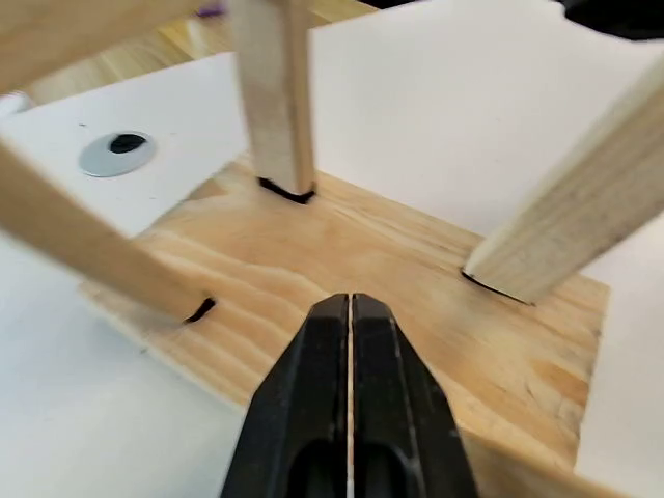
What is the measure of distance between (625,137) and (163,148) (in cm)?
31.6

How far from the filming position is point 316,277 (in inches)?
6.51

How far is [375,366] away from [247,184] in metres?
0.182

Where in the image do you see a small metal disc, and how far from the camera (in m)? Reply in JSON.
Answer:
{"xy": [116, 153], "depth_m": 0.274}

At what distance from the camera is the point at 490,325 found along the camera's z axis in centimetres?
15.4

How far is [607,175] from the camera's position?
119 millimetres

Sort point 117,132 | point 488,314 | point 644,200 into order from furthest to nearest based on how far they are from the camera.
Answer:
point 117,132, point 488,314, point 644,200

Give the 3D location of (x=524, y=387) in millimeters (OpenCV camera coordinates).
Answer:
(78, 49, 135)

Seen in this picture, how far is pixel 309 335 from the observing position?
0.071 meters

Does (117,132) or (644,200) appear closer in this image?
(644,200)

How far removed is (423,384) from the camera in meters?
0.062

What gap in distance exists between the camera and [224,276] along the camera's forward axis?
16.5 cm

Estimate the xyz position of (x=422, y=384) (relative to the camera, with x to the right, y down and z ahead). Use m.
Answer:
(0.016, 0.022, 0.062)

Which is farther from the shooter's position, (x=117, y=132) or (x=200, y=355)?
(x=117, y=132)

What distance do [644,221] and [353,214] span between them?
0.469 ft

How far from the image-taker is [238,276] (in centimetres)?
16.5

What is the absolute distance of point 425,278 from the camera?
166 mm

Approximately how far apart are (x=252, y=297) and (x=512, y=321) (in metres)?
0.134
